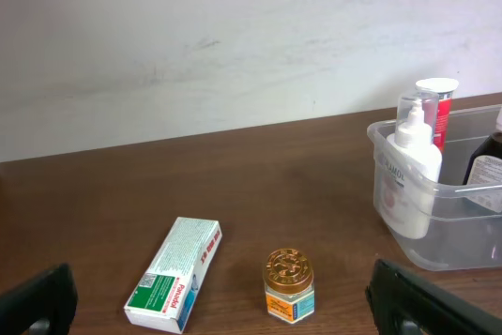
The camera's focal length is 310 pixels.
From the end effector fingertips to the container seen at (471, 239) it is 25.9 centimetres.
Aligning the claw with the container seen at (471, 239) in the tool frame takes 20.5 centimetres right and 9.0 centimetres down.
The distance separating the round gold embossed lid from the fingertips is 16.0 centimetres.
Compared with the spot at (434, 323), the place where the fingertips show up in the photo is higher.
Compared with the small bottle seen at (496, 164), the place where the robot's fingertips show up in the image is lower.
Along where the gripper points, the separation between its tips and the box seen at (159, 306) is 10.9 centimetres.
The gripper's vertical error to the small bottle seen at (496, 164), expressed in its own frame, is 2.9 centimetres down.
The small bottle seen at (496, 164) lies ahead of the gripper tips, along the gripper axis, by 14.6 centimetres.
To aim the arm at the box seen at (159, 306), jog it 5.6 centimetres left and 14.5 centimetres down.
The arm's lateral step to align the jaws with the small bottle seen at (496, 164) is 21.5 centimetres right.
